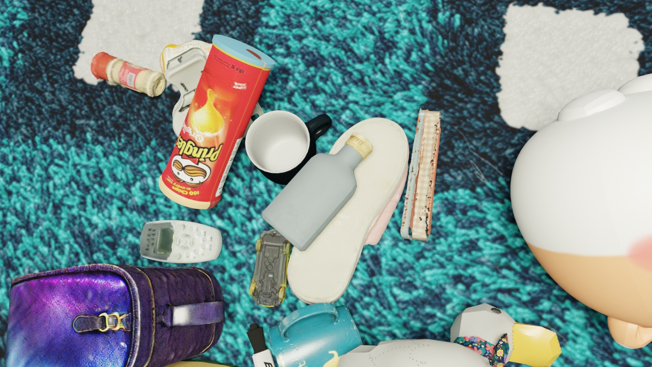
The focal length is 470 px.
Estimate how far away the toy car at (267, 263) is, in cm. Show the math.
Edges: (275, 229), (265, 306)
Physical size across the line of sight ≈ 10.7 cm
Apparent size = sqrt((275 - 265)^2 + (306 - 229)^2) = 78 px
Depth = focal length * physical size / apparent size = 470 * 10.7 / 78 = 64.5 cm
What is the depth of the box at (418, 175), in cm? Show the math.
Edges: (428, 110), (414, 239)
Physical size across the line of sight ≈ 17.9 cm
Apparent size = sqrt((428 - 414)^2 + (239 - 110)^2) = 130 px
Depth = focal length * physical size / apparent size = 470 * 17.9 / 130 = 64.7 cm
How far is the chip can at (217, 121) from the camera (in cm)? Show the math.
Edges: (229, 37), (169, 198)
Physical size across the line of sight ≈ 22.7 cm
Apparent size = sqrt((229 - 169)^2 + (198 - 37)^2) = 172 px
Depth = focal length * physical size / apparent size = 470 * 22.7 / 172 = 62.0 cm
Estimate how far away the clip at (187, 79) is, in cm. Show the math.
Edges: (172, 111), (263, 111)
Physical size across the line of sight ≈ 13.1 cm
Apparent size = 263 - 172 = 91 px
Depth = focal length * physical size / apparent size = 470 * 13.1 / 91 = 67.7 cm
